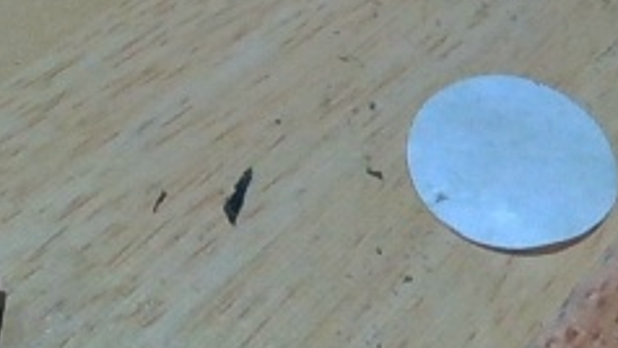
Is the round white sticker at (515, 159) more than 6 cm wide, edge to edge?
No.
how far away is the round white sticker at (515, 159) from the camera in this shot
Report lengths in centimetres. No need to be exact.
Roughly 12 cm.
